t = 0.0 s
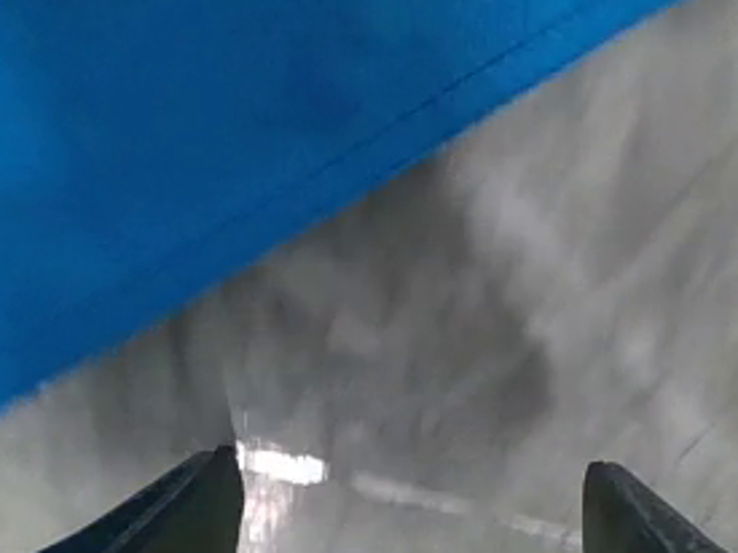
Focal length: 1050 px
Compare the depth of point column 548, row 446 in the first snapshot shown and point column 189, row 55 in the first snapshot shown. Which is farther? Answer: point column 548, row 446 in the first snapshot shown
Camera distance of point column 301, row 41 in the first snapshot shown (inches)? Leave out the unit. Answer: 5.2
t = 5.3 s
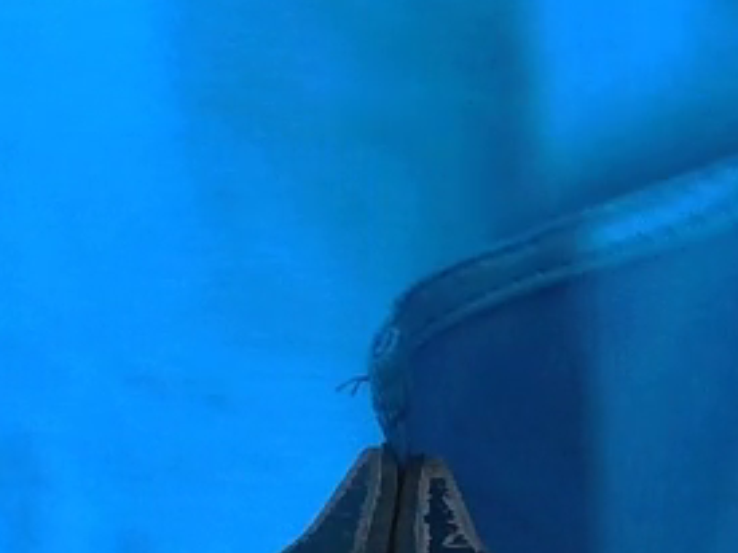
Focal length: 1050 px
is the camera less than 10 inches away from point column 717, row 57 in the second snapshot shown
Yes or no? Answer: yes
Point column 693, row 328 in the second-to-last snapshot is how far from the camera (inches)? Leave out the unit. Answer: 6.4
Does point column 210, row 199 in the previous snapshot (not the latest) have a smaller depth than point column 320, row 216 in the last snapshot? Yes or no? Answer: yes
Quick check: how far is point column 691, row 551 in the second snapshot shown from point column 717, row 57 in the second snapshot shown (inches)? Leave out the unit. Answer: 3.2
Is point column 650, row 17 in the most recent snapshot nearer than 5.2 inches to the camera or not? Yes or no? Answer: no
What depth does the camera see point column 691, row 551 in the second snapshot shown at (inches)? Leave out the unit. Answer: 6.0
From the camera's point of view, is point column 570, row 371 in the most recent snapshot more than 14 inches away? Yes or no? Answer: no
